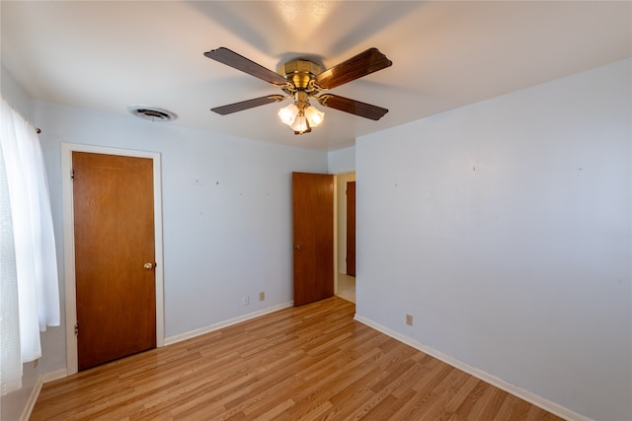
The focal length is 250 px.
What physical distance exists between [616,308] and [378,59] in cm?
214

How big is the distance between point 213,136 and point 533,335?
3579 mm

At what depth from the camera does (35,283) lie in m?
1.66

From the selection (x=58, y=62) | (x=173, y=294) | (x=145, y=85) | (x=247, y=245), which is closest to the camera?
(x=58, y=62)

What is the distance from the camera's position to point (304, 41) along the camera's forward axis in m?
1.34

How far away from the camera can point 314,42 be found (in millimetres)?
1350

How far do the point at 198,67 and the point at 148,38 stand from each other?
11.9 inches

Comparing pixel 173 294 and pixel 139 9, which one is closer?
pixel 139 9

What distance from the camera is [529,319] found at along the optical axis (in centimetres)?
194

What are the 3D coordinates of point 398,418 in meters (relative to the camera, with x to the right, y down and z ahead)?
(0.58, 1.48, 1.79)

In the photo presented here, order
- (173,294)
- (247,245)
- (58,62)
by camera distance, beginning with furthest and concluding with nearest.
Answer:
1. (247,245)
2. (173,294)
3. (58,62)

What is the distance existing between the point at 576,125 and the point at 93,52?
3.09 meters

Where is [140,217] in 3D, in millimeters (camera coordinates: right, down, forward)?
(-1785, 70, 2576)

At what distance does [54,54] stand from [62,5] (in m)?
0.53

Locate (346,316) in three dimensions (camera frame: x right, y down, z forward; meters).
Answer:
(0.40, 1.43, 3.38)

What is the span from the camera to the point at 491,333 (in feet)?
7.03

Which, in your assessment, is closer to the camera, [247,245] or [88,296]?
[88,296]

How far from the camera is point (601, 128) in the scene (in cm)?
165

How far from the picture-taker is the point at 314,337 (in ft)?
9.37

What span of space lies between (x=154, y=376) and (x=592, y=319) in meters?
3.41

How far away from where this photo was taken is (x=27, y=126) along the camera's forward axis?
5.62ft

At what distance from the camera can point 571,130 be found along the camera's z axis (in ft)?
5.76

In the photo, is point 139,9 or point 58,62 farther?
point 58,62
